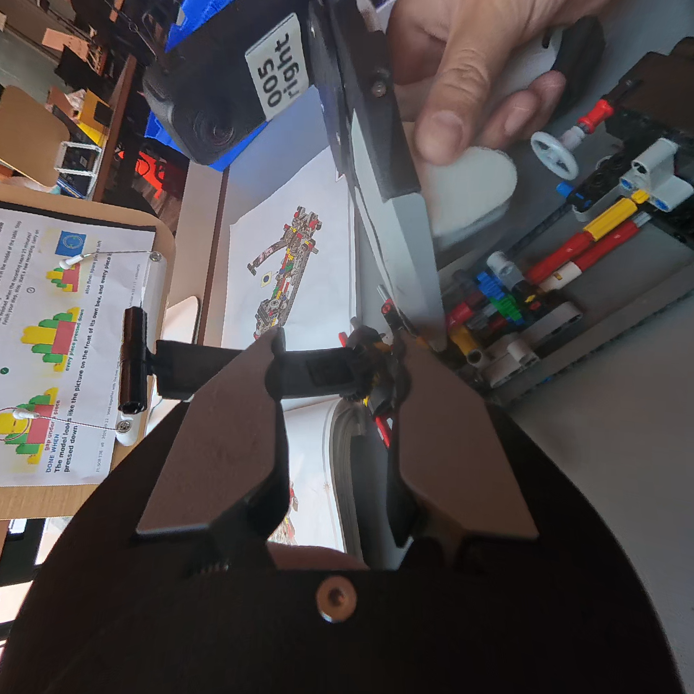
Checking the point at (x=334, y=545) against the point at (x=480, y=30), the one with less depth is the point at (x=480, y=30).
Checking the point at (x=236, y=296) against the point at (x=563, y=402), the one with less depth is the point at (x=563, y=402).
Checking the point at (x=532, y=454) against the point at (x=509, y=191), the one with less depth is the point at (x=532, y=454).
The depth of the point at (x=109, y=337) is 35cm.
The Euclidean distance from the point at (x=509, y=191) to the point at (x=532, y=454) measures 11cm.
